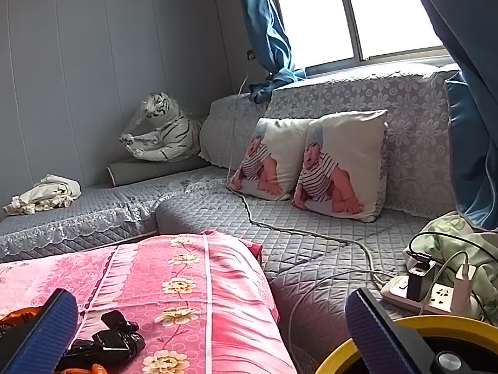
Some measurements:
To reach the power strip starting at the toy tiger, which would be the wrong way to move in the image, left or right?
Answer: Left
Sorting objects by depth in ascending order, with depth measured from the camera, which comes first, the toy tiger or the power strip?
Answer: The power strip
After trading the spots of the power strip and the toy tiger, which way would the power strip have moved in the picture, right or left?
Answer: Left
Consider two claims. First: the power strip is farther from the lens than the toy tiger. Second: the toy tiger is farther from the lens than the power strip. Which one is wrong, the first claim or the second claim?
Answer: The first claim
